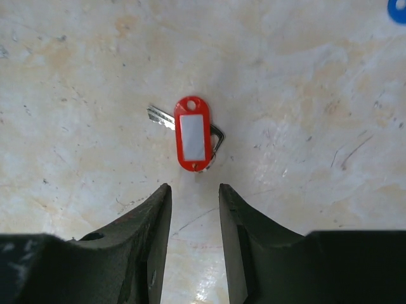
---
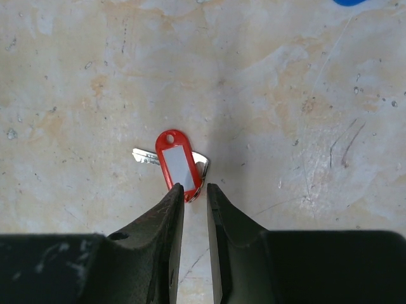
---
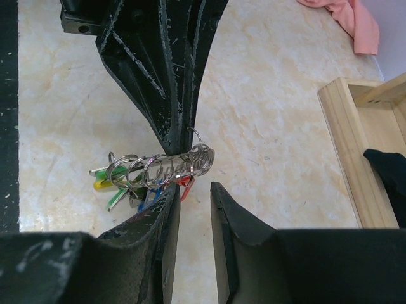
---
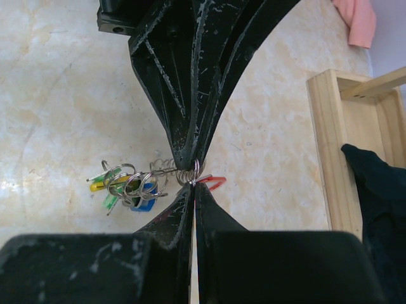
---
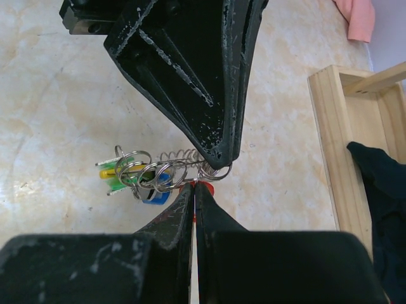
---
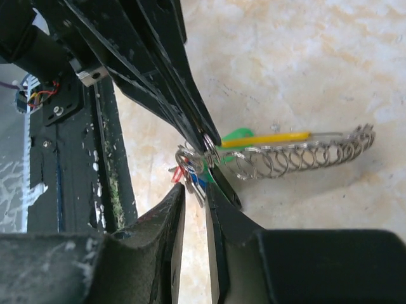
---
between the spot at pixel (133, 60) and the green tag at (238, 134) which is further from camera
Between the spot at pixel (133, 60) and the green tag at (238, 134), the more distant from the lens is the green tag at (238, 134).

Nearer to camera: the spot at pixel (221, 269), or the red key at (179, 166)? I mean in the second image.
Out of the spot at pixel (221, 269) and the red key at (179, 166), closest to the camera is the spot at pixel (221, 269).

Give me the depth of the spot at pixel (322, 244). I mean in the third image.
From the look of it, the spot at pixel (322, 244) is 0.033 meters from the camera.

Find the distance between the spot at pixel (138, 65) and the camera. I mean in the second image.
The depth of the spot at pixel (138, 65) is 0.158 meters.

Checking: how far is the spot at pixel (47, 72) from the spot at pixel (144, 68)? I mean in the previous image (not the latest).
The Euclidean distance from the spot at pixel (47, 72) to the spot at pixel (144, 68) measures 0.187 meters.

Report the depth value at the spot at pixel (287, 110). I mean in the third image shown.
Along the camera's viewing axis, the spot at pixel (287, 110) is 0.425 meters out.

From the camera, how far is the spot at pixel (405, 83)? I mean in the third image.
The spot at pixel (405, 83) lies at roughly 0.435 meters from the camera.

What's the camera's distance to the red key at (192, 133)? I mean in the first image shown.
The camera sees the red key at (192, 133) at a depth of 0.162 meters.

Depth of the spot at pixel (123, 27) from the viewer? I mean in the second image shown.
The spot at pixel (123, 27) appears at a camera distance of 0.156 meters.

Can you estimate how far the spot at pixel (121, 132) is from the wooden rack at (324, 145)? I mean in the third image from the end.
A straight line from the wooden rack at (324, 145) to the spot at pixel (121, 132) would be 0.345 meters long.

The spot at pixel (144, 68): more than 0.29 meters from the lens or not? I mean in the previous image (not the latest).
no

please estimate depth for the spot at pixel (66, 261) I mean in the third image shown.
The scene depth at the spot at pixel (66, 261) is 0.031 meters.

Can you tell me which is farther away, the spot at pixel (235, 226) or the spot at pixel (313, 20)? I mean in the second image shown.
In terms of distance to the camera, between the spot at pixel (235, 226) and the spot at pixel (313, 20) the larger belongs to the spot at pixel (313, 20).

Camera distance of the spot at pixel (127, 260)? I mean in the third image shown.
The estimated depth of the spot at pixel (127, 260) from the camera is 0.046 meters.

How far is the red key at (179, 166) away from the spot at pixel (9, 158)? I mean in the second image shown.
The real-world distance between the red key at (179, 166) and the spot at pixel (9, 158) is approximately 0.138 meters.

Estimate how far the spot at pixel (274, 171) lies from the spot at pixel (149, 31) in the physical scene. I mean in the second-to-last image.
Measured in 3D, the distance from the spot at pixel (149, 31) to the spot at pixel (274, 171) is 0.308 meters.

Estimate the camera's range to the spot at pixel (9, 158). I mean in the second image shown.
The depth of the spot at pixel (9, 158) is 0.192 meters.

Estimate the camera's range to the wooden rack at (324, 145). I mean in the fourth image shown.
The picture puts the wooden rack at (324, 145) at a depth of 0.438 meters.

